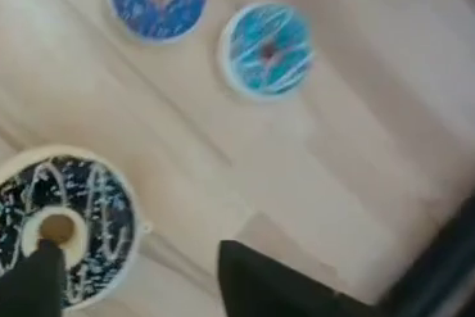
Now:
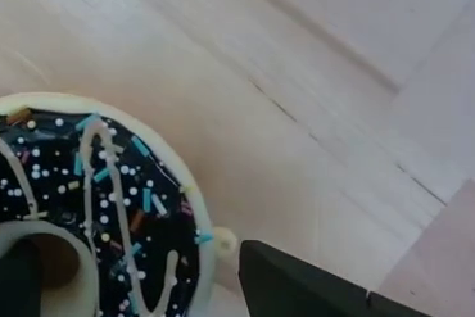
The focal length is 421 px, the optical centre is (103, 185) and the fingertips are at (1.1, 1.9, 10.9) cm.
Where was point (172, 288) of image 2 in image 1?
[121, 243]
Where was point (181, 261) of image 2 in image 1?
[127, 231]
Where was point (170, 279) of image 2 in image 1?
[121, 239]
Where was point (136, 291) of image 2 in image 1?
[106, 244]
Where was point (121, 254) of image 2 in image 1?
[101, 226]
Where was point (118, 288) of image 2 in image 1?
[97, 242]
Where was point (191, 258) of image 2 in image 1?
[131, 230]
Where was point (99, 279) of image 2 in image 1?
[89, 237]
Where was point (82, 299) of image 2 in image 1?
[78, 247]
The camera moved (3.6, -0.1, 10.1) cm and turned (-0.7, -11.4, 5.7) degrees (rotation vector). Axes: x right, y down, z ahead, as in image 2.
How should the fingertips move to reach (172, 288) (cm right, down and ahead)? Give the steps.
Match in image 1: (121, 243)
Lens distortion: small
With the camera's turn undone = (121, 243) rotated by (0.7, 11.4, -5.7) degrees = (212, 233)
Disparity in y = 233 - 288 = -55 px
Pixels from centre = 233 - 185 = 48 px
Depth = (focal length * move down - pixels from centre * move ahead) / disparity = (421 * (-0.1) - 48 * 10.1) / (-55) = (-42.1 - 484.8) / (-55) = -526.9 / (-55) = 9.6 cm
Right of the camera = (x - centre x) * depth / focal length = (172 - 103) * 9.6 / 421 = 1.6 cm
Down from the camera = (y - centre y) * depth / focal length = (288 - 185) * 9.6 / 421 = 2.3 cm
Offset = (right, down, depth) - fingertips = (1.6, 2.3, 9.6) - (1.1, 1.9, 10.9) = (0.5, 0.4, -1.3) cm
Between the fingers? yes
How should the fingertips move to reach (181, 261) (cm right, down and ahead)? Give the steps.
Match in image 1: (127, 231)
Lens distortion: small
With the camera's turn undone = (127, 231) rotated by (0.7, 11.4, -5.7) degrees = (217, 220)
Disparity in y = 220 - 261 = -41 px
Pixels from centre = 220 - 185 = 35 px
Depth = (focal length * move down - pixels from centre * move ahead) / disparity = (421 * (-0.1) - 35 * 10.1) / (-41) = (-42.1 - 353.5) / (-41) = -395.6 / (-41) = 9.6 cm
Right of the camera = (x - centre x) * depth / focal length = (181 - 103) * 9.6 / 421 = 1.8 cm
Down from the camera = (y - centre y) * depth / focal length = (261 - 185) * 9.6 / 421 = 1.7 cm
Offset = (right, down, depth) - fingertips = (1.8, 1.7, 9.6) - (1.1, 1.9, 10.9) = (0.7, -0.2, -1.3) cm
Between the fingers? yes
